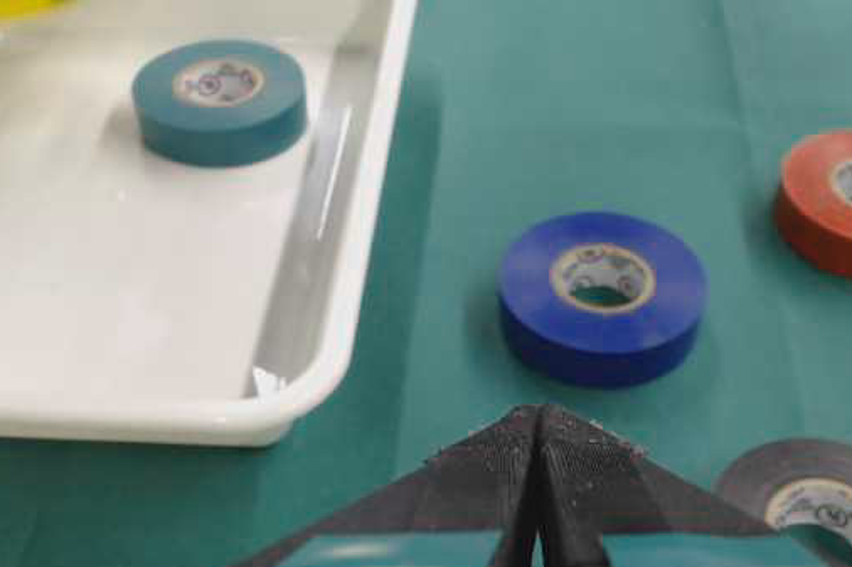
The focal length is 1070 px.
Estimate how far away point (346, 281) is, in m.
0.31
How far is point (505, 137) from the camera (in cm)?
43.8
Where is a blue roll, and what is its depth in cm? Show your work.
Pixel: (601, 290)
Edge pixels: (500, 299), (704, 299)
Apparent size = 704 - 500 = 204 px
Actual size ≈ 6.6 cm
Depth = focal length * actual size / apparent size = 1070 * 6.6 / 204 = 34.6 cm
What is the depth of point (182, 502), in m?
0.30
